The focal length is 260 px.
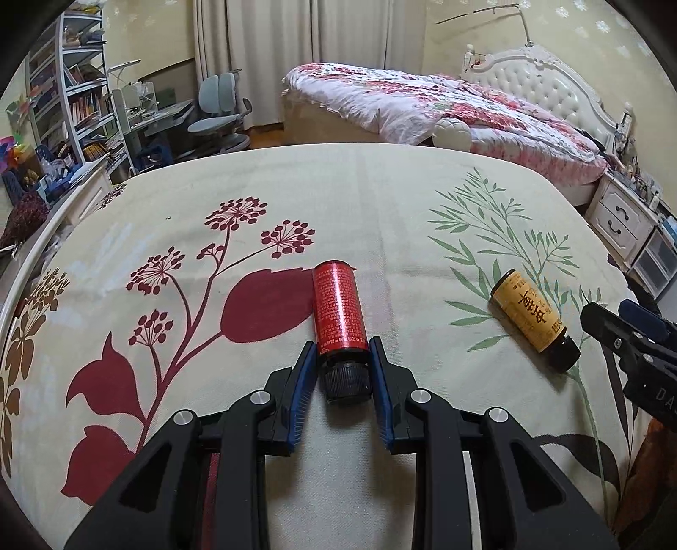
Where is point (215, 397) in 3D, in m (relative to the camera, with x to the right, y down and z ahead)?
(-0.063, 0.057, 0.111)

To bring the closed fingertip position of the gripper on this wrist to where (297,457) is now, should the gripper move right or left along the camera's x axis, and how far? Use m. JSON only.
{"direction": "left", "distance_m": 0.018}

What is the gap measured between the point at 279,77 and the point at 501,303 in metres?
2.861

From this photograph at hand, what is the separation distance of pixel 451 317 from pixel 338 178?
0.591 feet

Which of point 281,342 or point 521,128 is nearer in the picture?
point 281,342

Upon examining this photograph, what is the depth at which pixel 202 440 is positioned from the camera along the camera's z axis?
58mm

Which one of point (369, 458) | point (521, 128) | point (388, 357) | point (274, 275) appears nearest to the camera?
point (369, 458)

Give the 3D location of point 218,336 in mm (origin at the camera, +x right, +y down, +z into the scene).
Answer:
(-69, 30, 134)

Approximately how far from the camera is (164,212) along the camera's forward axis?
227 mm

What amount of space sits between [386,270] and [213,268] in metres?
0.119

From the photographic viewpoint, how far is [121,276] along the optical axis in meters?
0.165

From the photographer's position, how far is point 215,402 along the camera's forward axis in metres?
0.109

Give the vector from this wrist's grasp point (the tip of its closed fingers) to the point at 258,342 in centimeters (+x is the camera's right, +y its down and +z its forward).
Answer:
(-4.4, -0.4, 0.2)

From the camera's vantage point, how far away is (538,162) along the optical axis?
0.666 meters

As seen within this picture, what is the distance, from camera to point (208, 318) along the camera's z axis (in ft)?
0.466

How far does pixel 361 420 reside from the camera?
10.6 centimetres

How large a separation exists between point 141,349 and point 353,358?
132mm

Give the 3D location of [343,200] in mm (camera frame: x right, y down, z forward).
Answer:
(3, -74, 221)

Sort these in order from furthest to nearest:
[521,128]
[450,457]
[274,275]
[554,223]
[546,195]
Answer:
[521,128] → [546,195] → [554,223] → [274,275] → [450,457]

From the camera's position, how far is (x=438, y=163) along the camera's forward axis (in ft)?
0.938

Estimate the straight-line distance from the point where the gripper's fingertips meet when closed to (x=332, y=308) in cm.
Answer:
2.6

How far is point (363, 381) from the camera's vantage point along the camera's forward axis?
0.100 m

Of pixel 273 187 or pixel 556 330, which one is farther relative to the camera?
pixel 273 187

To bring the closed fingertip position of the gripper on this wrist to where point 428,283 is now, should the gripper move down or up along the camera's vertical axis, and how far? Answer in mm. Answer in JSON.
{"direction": "up", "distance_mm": 36}

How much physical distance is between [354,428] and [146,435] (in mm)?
111

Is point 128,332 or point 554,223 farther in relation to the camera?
point 554,223

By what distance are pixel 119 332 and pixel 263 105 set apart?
2.824 meters
